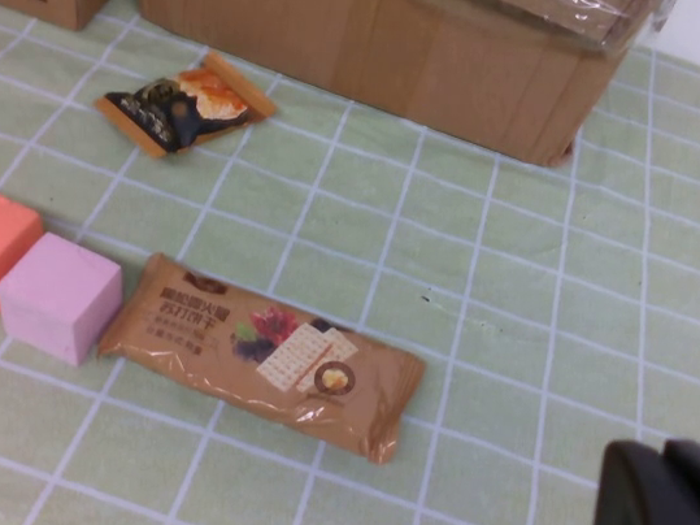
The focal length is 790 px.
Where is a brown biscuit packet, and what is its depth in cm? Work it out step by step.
Pixel: (273, 360)
Endpoints: (127, 303), (403, 411)
Size in pixels = sqrt((403 - 127)^2 + (411 - 303)^2) = 296 px
Actual size ≈ 13.1 cm
Depth = focal length * actual size / size in pixels = 790 * 13.1 / 296 = 35.0 cm
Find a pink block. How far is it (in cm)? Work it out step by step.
Pixel: (59, 296)
Endpoints: (8, 274), (110, 320)
Size in pixels = sqrt((110 - 8)^2 + (320 - 274)^2) = 112 px
Actual size ≈ 4.6 cm
Depth = focal length * actual size / size in pixels = 790 * 4.6 / 112 = 32.4 cm
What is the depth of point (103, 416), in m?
0.333
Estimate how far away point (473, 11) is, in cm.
41.4
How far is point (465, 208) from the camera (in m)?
0.453
